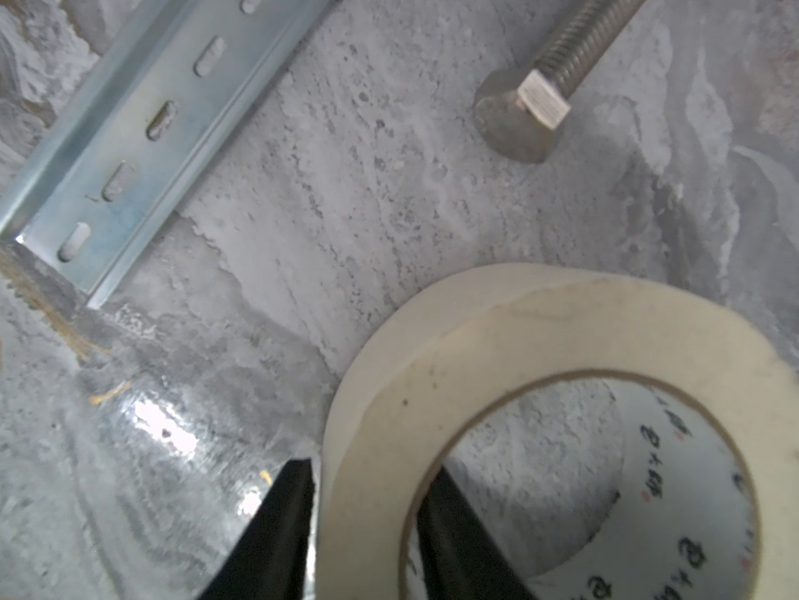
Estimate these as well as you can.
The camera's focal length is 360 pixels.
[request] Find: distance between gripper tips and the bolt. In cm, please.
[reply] 10.1
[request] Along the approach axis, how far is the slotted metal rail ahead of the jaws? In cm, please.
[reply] 4.3
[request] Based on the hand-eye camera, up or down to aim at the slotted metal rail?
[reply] up
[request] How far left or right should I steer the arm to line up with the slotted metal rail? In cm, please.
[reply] left: 5.9
